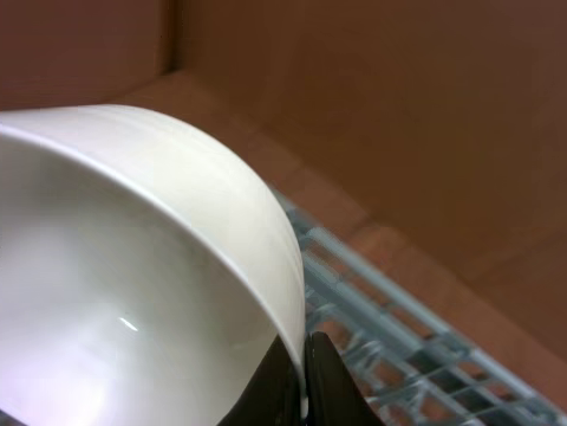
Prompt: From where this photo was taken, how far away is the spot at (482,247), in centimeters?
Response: 45.9 cm

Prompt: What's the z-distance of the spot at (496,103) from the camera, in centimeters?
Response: 36.0 cm

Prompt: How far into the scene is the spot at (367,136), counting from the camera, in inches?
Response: 18.3 in

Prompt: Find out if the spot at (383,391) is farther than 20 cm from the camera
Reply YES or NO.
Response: YES

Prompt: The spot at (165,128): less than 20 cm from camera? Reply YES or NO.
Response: YES

